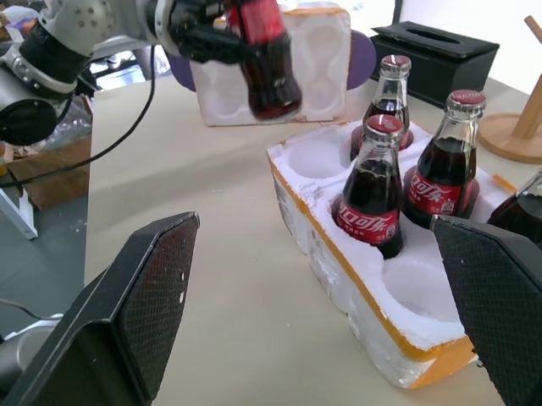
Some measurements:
Query: Along the viewing direction, how far away is pixel [68, 99]? Measure in centimetres.
Result: 36.1 centimetres.
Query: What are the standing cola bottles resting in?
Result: a white foam holder
Query: Quick one: depth of pixel [376, 328]? Measure in centimetres.
Result: 24.5 centimetres.
Query: How big is the depth gap between the taped box at [326, 58] and pixel [84, 39]? Measure in centimetres.
Result: 20.9 centimetres.
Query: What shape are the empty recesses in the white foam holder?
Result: The empty recesses are round.
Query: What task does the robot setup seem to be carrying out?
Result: moving bottles between foam holders
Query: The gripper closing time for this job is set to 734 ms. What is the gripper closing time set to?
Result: The gripper closing time is set to 734 ms.
